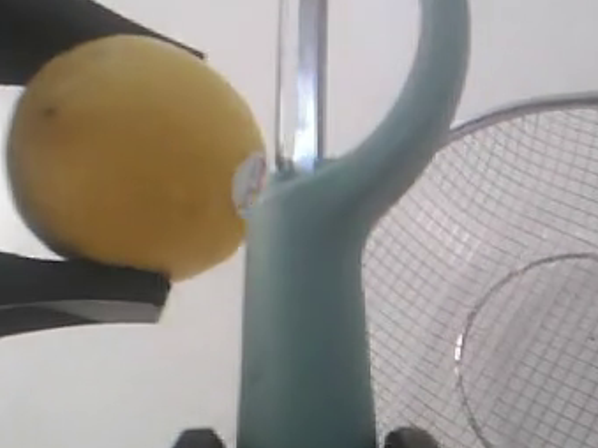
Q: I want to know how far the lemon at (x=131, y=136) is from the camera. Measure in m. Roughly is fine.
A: 0.18 m
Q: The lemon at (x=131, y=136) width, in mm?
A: 49 mm
